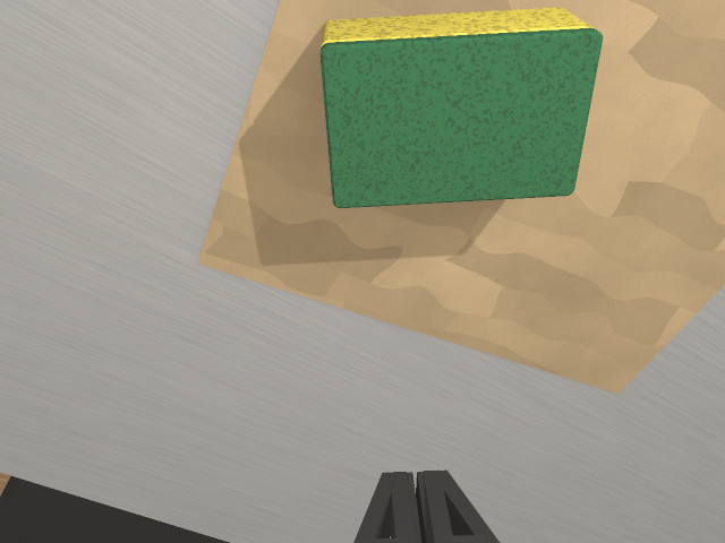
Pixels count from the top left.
Laterally, the sponge at column 457, row 105 lies away from the gripper tips by 3 centimetres right.
Lining my fingers up with pixel column 107, row 59 takes a sideways move of 10 centimetres left.
Moving straight along its axis, the tool tip reaches the level of the sponge at column 457, row 105 after 13 centimetres.
Measured from the fingertips, pixel column 518, row 58 is 15 centimetres away.
To center on pixel column 583, row 160, the arm must translate right.
